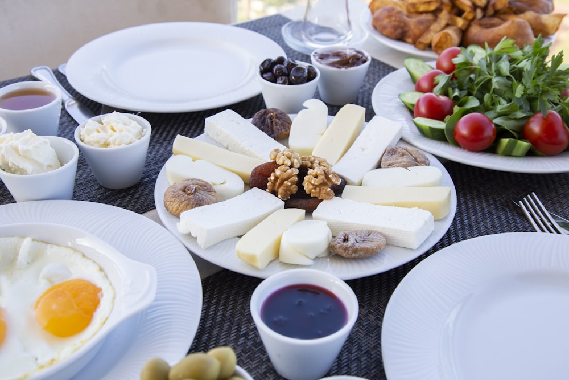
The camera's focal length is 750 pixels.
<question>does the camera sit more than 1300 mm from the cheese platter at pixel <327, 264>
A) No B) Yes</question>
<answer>A</answer>
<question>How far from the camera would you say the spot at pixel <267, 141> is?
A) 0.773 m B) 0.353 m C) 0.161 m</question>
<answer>A</answer>
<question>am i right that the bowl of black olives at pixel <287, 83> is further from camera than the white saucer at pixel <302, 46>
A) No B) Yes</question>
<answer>A</answer>
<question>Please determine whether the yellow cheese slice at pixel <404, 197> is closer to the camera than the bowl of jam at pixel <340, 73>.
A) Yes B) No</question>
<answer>A</answer>
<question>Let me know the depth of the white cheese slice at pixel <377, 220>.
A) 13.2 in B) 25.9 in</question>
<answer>B</answer>
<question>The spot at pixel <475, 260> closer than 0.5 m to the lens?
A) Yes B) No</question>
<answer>B</answer>
